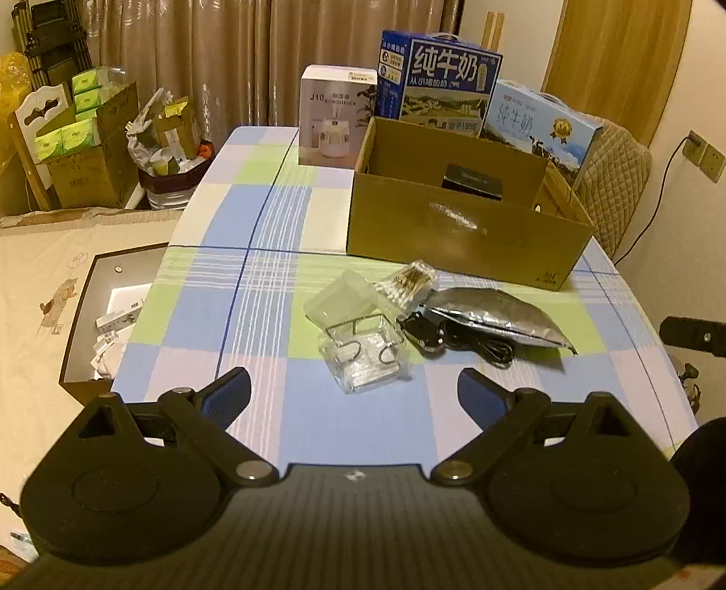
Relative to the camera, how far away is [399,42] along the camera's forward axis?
1.494 ft

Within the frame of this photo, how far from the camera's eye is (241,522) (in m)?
0.045

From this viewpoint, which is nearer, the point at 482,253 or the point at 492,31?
the point at 482,253

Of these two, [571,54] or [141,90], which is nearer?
[571,54]

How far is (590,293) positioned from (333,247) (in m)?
0.431

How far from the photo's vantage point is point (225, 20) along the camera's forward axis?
107.3 cm

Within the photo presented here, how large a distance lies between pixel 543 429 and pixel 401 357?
0.875 ft

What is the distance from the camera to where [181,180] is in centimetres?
99.3

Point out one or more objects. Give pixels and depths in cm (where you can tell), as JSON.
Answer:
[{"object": "clear box", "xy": [364, 356]}, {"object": "checked table", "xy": [272, 319], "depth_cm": 38.3}]

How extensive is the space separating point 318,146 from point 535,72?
648 millimetres

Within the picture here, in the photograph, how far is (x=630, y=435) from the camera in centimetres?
6.3

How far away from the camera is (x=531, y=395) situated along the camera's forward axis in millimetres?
91

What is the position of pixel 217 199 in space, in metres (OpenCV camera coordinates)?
(-0.245, -0.160, 0.525)

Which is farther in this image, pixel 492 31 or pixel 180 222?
pixel 492 31

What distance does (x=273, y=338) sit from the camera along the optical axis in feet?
1.200

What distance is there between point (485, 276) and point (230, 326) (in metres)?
0.348

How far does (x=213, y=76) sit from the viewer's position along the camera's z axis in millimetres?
1272

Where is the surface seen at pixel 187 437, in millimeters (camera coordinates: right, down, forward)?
(-41, 34, 69)
